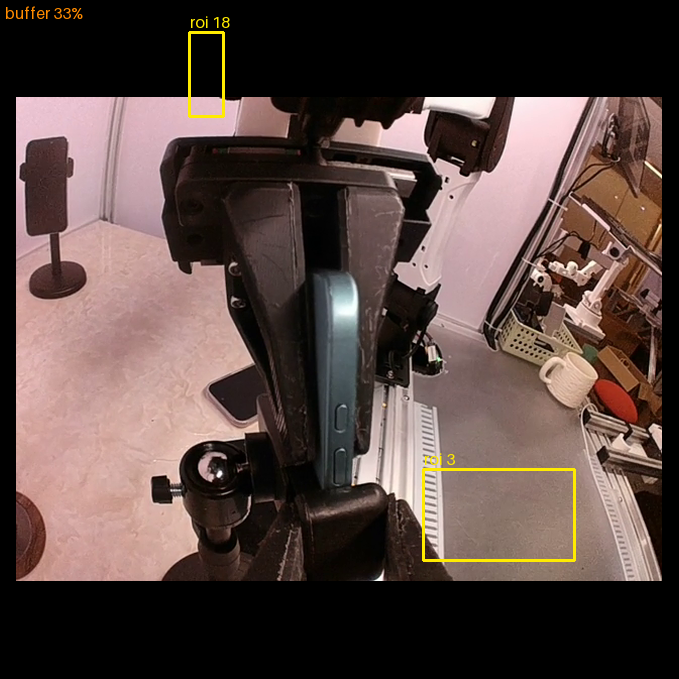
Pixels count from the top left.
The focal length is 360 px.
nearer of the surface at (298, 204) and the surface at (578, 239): surface at (298, 204)
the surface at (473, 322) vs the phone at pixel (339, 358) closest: phone at pixel (339, 358)
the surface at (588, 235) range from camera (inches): 25.4
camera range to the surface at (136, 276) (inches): 22.6
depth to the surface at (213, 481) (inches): 4.5
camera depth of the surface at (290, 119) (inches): 4.1
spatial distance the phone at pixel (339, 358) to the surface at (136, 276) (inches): 24.9
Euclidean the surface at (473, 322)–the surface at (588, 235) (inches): 13.9
